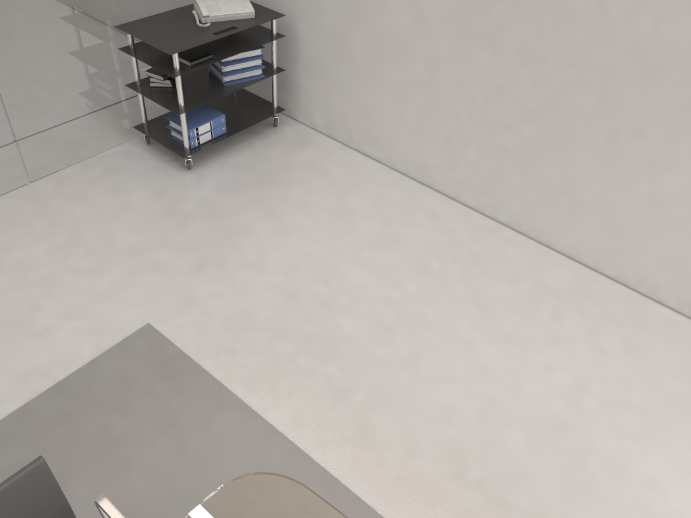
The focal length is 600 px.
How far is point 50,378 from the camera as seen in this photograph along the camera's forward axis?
2834mm

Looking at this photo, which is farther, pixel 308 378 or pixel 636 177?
pixel 636 177

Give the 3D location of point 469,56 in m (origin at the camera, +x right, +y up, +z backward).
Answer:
(0.73, 1.19, -3.53)

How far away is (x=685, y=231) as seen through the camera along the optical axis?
321cm

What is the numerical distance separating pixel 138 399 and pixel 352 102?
2552 mm

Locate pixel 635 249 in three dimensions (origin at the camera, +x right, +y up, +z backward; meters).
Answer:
(1.67, 0.05, -3.45)

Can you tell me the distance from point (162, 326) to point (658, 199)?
2.72m

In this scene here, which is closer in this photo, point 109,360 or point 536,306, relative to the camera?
point 109,360

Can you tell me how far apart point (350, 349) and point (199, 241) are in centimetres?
121

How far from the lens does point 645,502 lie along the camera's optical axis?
2579mm

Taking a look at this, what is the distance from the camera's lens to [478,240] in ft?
12.5

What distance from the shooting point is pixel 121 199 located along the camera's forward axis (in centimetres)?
387

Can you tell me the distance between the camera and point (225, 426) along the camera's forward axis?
8.87ft

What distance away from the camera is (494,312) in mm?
3359

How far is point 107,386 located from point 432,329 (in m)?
1.66

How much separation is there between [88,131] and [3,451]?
91.1 inches

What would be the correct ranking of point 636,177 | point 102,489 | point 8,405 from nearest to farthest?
point 102,489 → point 8,405 → point 636,177

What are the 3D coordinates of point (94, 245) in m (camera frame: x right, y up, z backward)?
(-1.48, 0.08, -3.53)

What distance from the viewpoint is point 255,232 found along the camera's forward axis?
3.73 meters

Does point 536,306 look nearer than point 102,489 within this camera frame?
No

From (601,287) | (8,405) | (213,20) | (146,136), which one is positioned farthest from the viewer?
(146,136)

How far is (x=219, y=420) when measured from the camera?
2.72 metres

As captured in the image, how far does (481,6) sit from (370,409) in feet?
7.44
